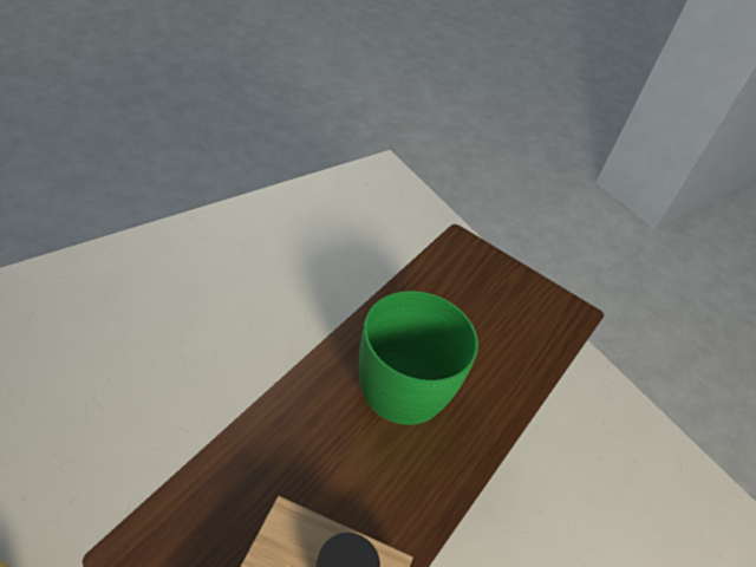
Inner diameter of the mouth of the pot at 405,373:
116 mm
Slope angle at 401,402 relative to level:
85 degrees
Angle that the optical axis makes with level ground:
46 degrees
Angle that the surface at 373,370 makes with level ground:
88 degrees
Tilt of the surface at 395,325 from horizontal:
83 degrees
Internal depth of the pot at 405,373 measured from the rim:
92 mm
